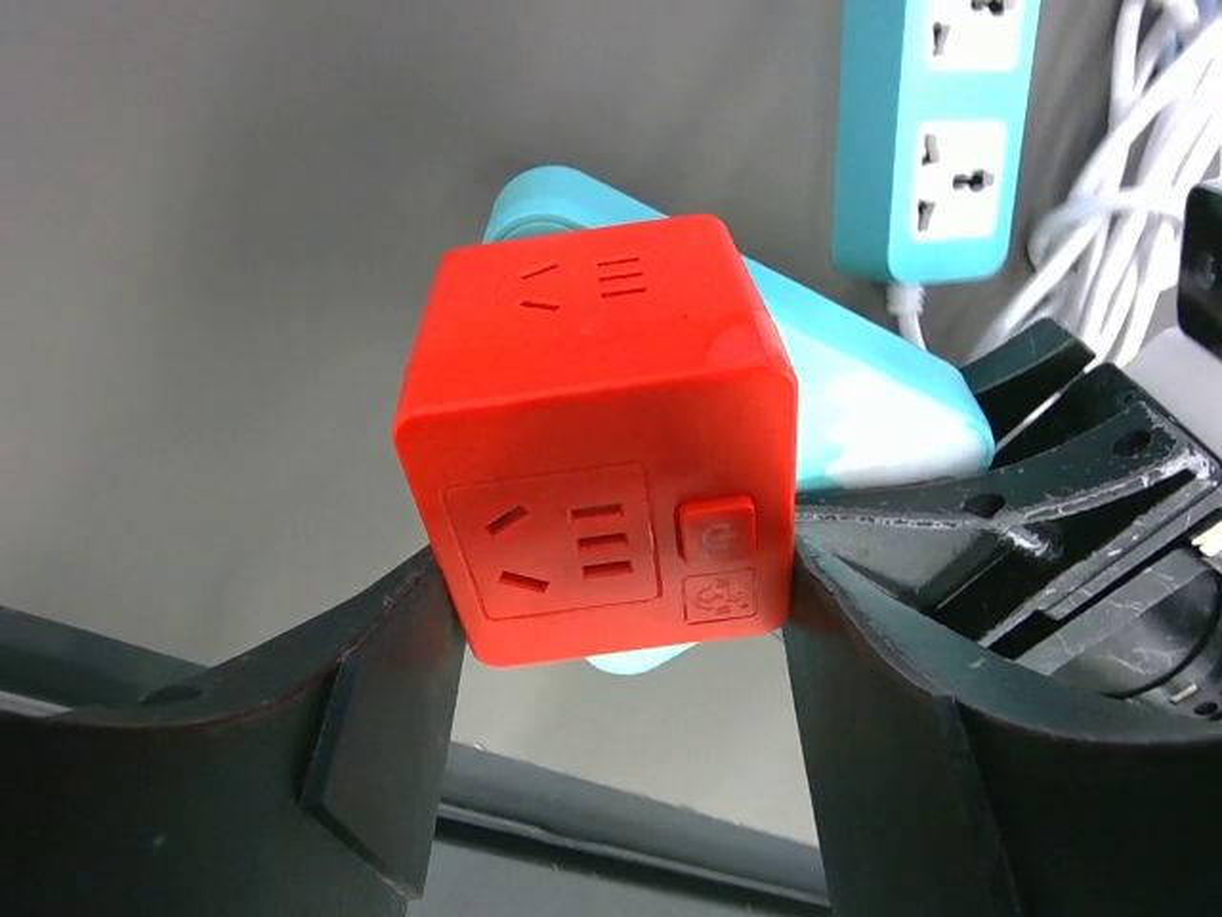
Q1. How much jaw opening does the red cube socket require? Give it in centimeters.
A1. 5.6 centimetres

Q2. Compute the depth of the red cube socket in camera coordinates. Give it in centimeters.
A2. 10.5 centimetres

